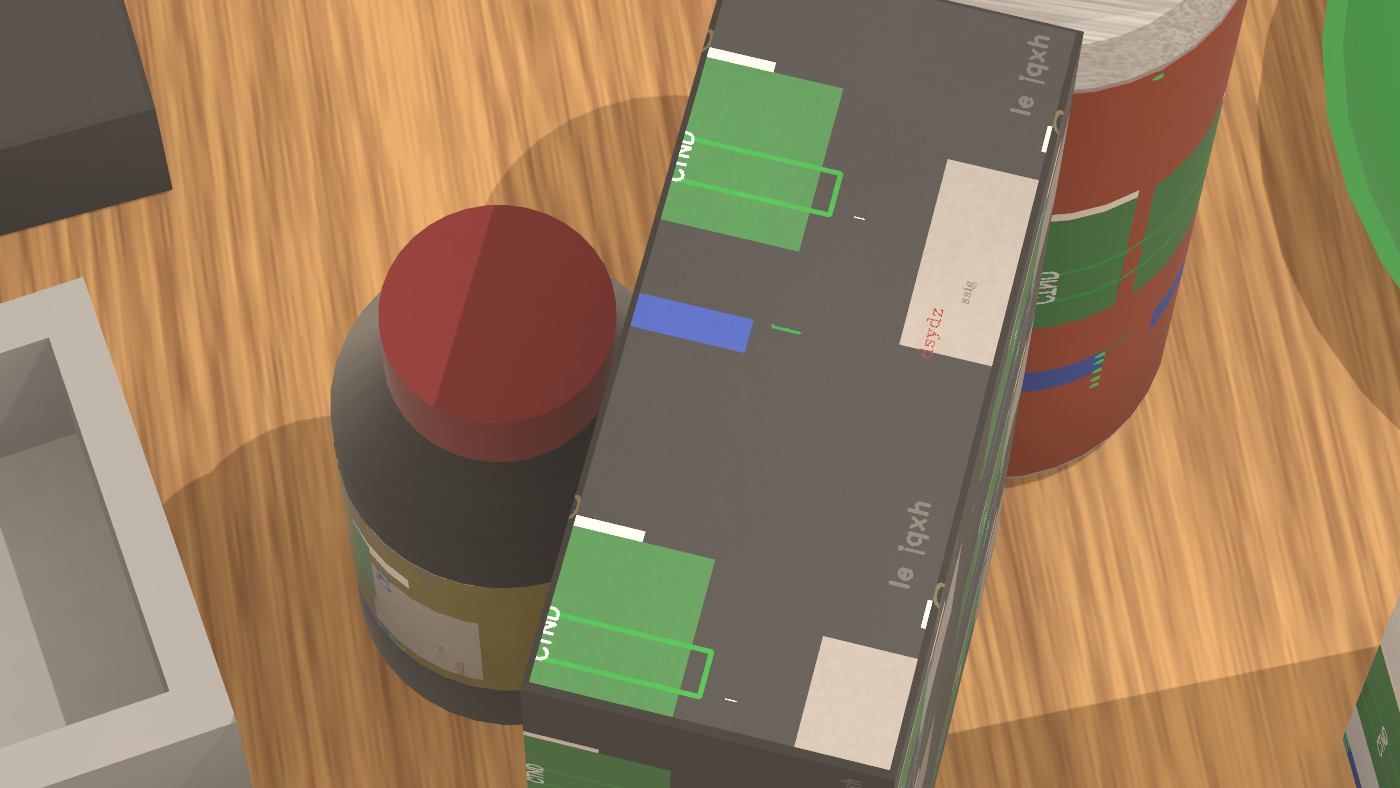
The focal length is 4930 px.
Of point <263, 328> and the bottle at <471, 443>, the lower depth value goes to the bottle at <471, 443>.
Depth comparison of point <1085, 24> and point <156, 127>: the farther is point <156, 127>.
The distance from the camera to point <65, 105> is 27.6 inches.
